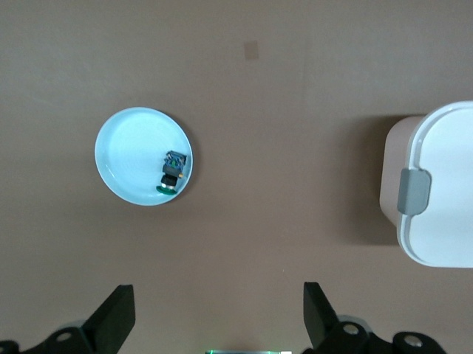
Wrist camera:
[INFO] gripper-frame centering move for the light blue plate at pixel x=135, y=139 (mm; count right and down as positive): -186, -105
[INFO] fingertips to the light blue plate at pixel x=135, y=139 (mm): 442
